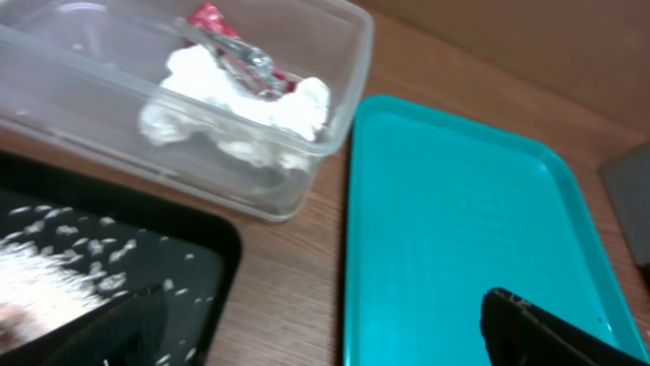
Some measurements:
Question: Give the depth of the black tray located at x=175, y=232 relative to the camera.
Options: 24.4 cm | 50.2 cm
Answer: 24.4 cm

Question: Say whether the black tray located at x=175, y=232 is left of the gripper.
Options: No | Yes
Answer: Yes

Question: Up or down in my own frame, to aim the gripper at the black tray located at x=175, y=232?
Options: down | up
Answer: down

